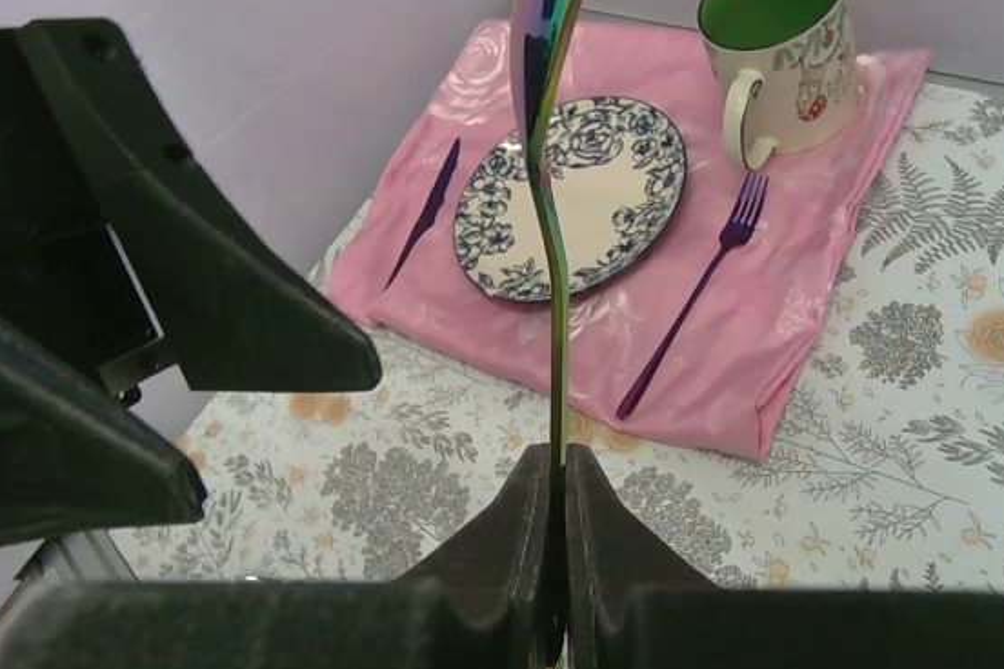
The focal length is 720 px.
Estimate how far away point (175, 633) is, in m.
0.033
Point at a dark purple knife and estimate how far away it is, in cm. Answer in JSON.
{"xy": [433, 202], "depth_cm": 70.8}
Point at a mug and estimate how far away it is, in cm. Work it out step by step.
Position in the image: (773, 15)
Opposite edges: (714, 69), (852, 38)
Size in the image = √((852 - 714)² + (69 - 38)²) = 141 px
Actual size ≈ 9.7 cm
Depth = focal length · actual size / size in the image = 720 · 9.7 / 141 = 49.5 cm
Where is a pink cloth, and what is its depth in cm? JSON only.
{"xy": [717, 397], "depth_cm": 47.3}
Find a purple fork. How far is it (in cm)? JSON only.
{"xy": [737, 233], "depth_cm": 54.6}
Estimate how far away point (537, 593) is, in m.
0.077
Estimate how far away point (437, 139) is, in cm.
73.9
